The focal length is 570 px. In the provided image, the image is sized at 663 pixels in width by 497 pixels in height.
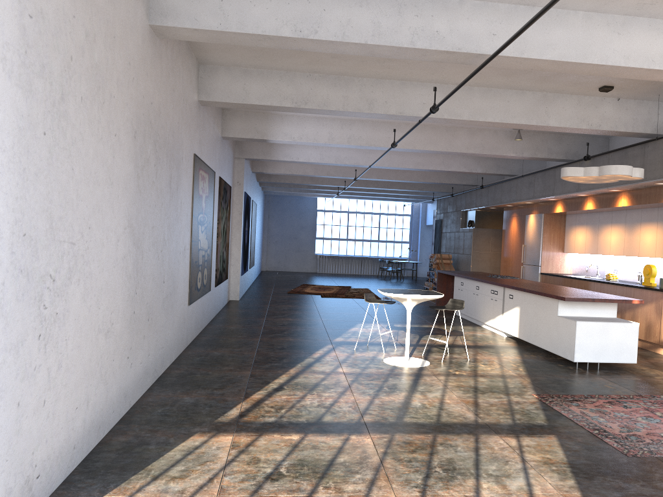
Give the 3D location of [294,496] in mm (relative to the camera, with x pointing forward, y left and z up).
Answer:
(3541, 375, -1452)

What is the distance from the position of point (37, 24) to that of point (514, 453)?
4.23 metres

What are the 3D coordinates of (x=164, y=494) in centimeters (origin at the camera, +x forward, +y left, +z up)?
(349, 116, -142)

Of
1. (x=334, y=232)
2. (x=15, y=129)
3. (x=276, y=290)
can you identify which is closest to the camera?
(x=15, y=129)

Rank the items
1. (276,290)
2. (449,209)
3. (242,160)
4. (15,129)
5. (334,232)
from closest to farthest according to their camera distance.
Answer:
(15,129) < (242,160) < (276,290) < (449,209) < (334,232)

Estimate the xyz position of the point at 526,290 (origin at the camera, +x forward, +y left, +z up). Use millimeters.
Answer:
(8974, -2674, -468)

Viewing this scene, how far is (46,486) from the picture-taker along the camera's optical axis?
3346mm

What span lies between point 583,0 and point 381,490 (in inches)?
187

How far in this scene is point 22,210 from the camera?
2.89 metres

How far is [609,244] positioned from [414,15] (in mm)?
8003

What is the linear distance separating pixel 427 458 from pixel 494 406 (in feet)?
5.58

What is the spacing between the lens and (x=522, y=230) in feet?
48.4

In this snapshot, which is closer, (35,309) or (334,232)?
(35,309)

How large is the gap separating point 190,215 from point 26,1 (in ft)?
16.7

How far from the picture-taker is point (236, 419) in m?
4.97

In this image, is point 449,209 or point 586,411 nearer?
point 586,411

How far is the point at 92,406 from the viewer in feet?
13.4

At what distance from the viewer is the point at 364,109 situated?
27.4 feet

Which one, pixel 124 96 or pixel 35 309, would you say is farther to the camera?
pixel 124 96

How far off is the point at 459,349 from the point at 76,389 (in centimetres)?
609

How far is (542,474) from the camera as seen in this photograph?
4.07 m

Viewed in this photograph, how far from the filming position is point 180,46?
21.9 ft

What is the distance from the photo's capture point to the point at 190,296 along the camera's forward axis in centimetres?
813
